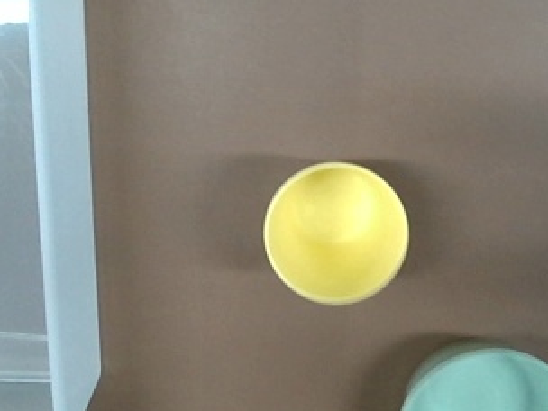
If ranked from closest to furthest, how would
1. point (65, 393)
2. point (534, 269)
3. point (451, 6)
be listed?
point (65, 393)
point (451, 6)
point (534, 269)

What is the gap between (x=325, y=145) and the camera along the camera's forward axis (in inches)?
17.43

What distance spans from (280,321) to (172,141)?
137mm

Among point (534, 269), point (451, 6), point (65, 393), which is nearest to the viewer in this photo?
point (65, 393)

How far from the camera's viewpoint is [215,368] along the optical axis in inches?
18.78

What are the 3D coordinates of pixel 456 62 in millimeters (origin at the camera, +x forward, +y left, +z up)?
(427, -113, 88)

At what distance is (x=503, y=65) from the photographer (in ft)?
1.398

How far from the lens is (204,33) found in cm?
43.3

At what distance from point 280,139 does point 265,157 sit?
0.048 ft

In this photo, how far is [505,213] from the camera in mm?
444

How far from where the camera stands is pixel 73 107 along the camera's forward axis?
410 millimetres

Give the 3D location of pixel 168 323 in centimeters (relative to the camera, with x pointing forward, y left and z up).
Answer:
(47.2, 7.0, -7.9)

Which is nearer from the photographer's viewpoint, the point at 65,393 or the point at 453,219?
the point at 65,393

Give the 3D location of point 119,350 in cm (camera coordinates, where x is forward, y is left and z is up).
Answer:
(47.7, 10.3, -9.8)

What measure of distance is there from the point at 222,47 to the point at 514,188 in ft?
0.670

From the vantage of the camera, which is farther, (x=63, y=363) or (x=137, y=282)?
(x=137, y=282)

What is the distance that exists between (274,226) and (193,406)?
166 millimetres

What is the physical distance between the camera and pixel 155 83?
441 mm

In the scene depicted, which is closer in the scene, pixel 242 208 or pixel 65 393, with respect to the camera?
pixel 65 393

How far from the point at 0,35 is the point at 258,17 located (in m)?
0.156

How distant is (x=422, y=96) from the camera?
433 mm

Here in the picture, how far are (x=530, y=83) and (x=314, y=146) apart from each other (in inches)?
5.55

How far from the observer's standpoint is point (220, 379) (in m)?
0.478
